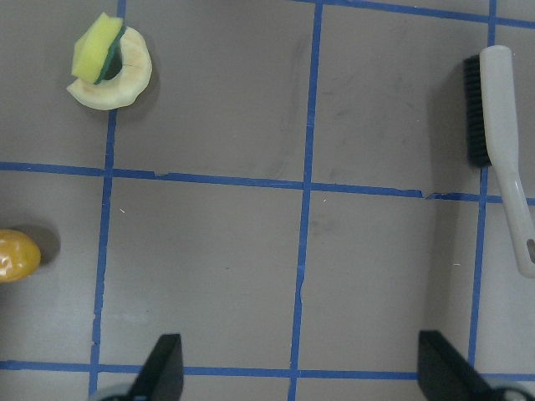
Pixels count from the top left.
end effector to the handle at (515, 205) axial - 29.0 cm
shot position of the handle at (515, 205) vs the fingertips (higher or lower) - higher
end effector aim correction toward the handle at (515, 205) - right 27.3 cm and up 2.6 cm
